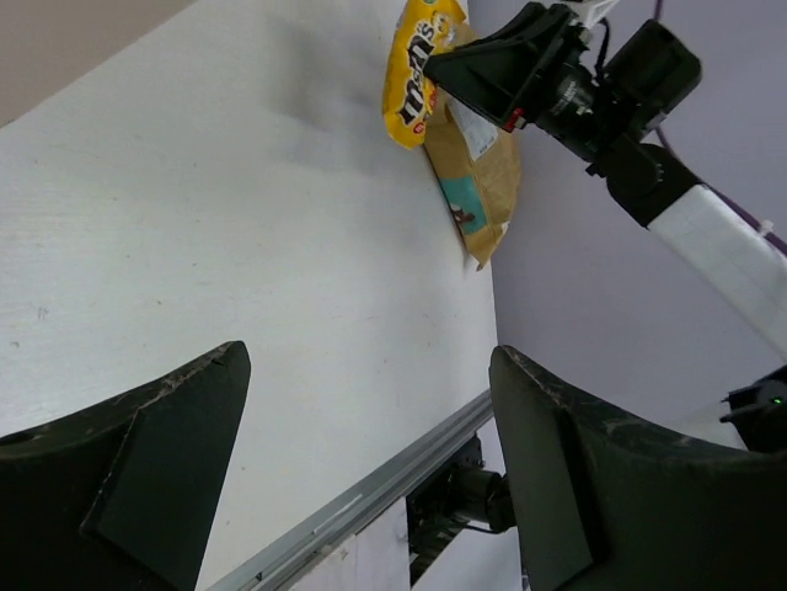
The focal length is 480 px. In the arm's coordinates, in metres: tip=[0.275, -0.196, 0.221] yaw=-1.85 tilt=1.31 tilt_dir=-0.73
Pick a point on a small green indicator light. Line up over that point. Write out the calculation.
Small green indicator light: at (775, 400)
Going straight down, the gripper lands at: (54, 363)
Gap right in the image ≈ 0.399 m
Gap up in the image ≈ -0.024 m
Image right, in the arm's axes = (cos(yaw), sin(yaw)) = (cos(-1.85), sin(-1.85)) = (-0.276, -0.961)
Image up, in the arm's axes = (-sin(yaw), cos(yaw)) = (0.961, -0.276)
Move = gap right * image right + gap up * image up = 0.399 * (-0.276, -0.961) + (-0.024) * (0.961, -0.276) = (-0.133, -0.377) m
New position = tip + move = (0.275, -0.196) + (-0.133, -0.377) = (0.142, -0.573) m
Length of the move = sqrt((-0.133)^2 + (-0.377)^2) = 0.400 m
Lined up already (within 0.02 m)? 0.400 >= 0.02, so no
